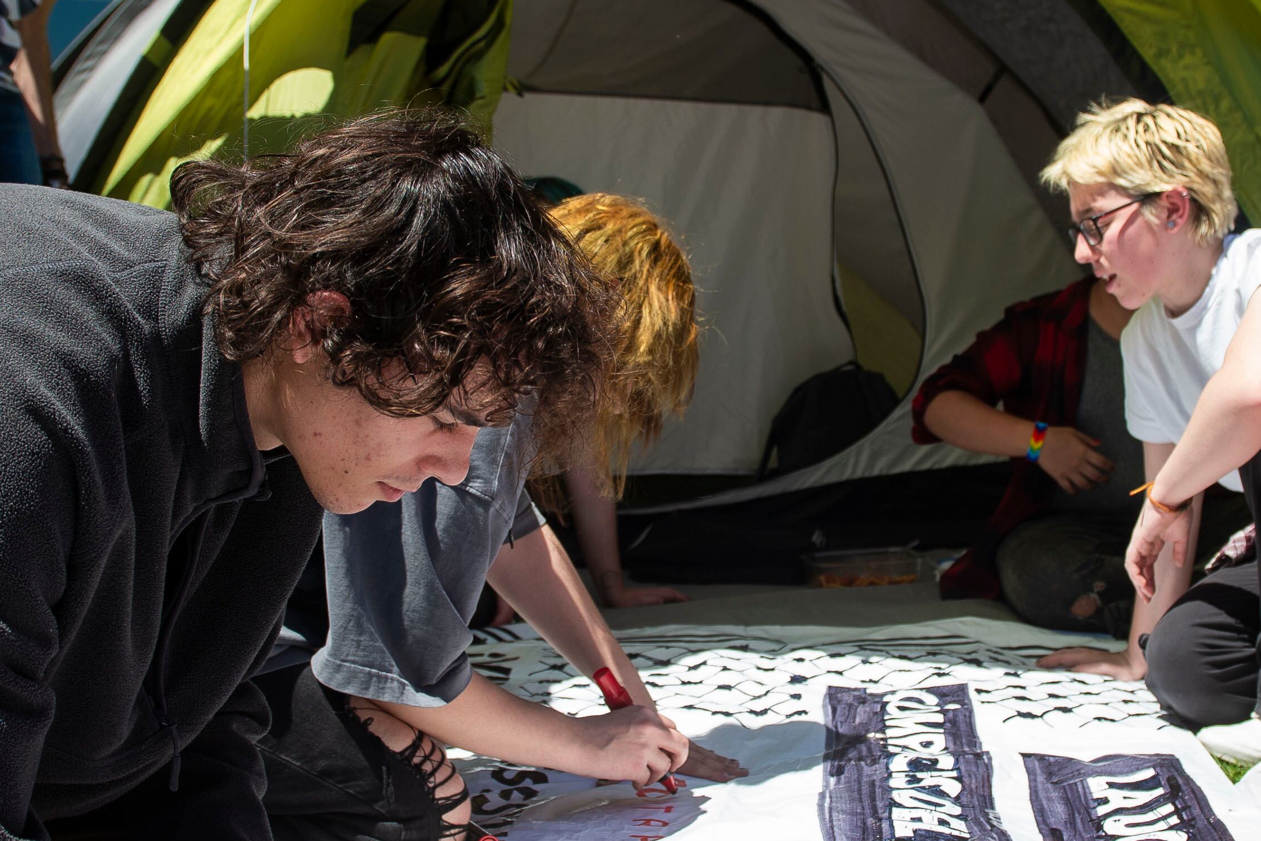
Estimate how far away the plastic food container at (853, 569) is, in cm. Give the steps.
Edge pixels: (804, 570), (918, 563)
Real size ≈ 26.3 cm
Apparent size = √((918 − 804)² + (570 − 563)²) = 114 px
Focal length ≈ 1580 px
Distance from the camera = focal length × real size ÷ apparent size = 1580 × 26.3 ÷ 114 = 364.5 cm
